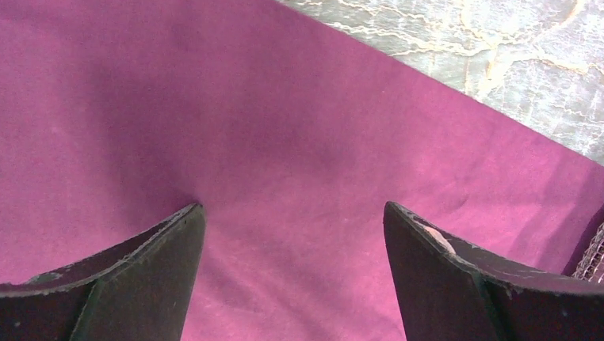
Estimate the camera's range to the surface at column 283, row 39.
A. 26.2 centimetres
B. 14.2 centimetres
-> B
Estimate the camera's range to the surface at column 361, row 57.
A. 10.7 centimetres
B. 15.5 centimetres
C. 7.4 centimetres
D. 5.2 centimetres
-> B
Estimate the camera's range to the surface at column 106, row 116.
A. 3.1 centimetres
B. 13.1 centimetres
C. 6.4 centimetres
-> B
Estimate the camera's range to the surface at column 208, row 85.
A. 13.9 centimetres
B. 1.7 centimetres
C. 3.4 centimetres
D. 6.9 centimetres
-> A
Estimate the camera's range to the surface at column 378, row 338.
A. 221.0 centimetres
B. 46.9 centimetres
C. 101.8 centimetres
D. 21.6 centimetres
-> D
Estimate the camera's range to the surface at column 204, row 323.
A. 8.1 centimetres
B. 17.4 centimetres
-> B
